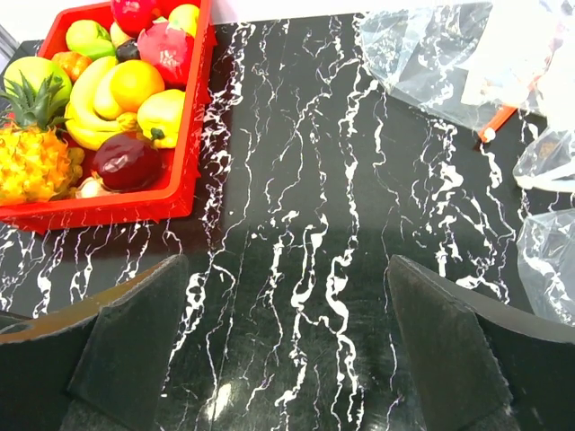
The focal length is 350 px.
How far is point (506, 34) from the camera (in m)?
0.477
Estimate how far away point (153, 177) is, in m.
0.488
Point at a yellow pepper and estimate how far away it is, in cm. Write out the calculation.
Position in the image: (160, 111)
Endpoints: (154, 145), (163, 92)
Size in the image = sqrt((163 - 154)**2 + (145 - 92)**2) = 54 px
Real size ~ 7.6 cm
Depth = focal length * real size / size in the image = 350 * 7.6 / 54 = 49.3 cm
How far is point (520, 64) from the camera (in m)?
0.471
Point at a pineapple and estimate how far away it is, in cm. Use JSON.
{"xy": [40, 170], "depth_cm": 42.3}
